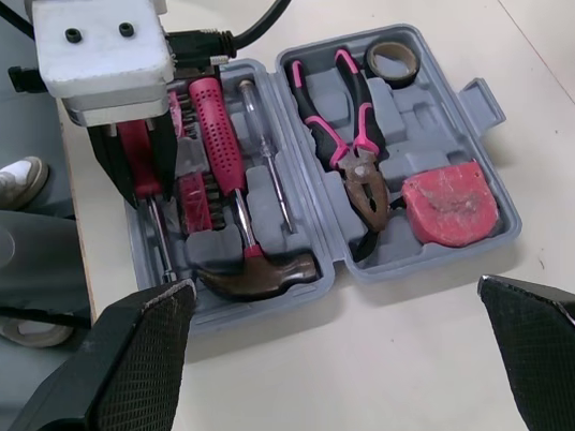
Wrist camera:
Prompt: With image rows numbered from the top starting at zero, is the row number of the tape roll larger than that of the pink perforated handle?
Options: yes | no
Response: no

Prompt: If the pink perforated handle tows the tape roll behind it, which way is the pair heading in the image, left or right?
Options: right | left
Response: left

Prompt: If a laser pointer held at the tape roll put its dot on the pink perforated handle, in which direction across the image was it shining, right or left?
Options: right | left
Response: left

